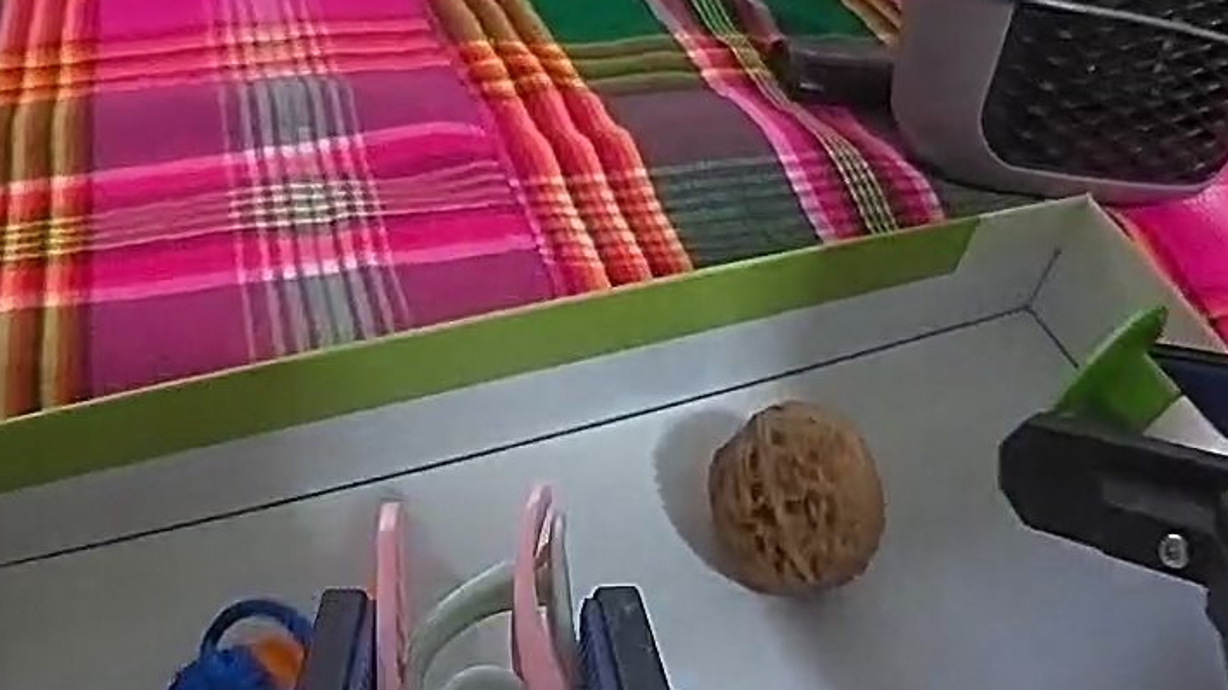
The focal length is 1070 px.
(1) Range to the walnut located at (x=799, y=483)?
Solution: 16.3 centimeters
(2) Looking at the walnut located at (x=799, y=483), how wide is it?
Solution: 2.9 centimeters
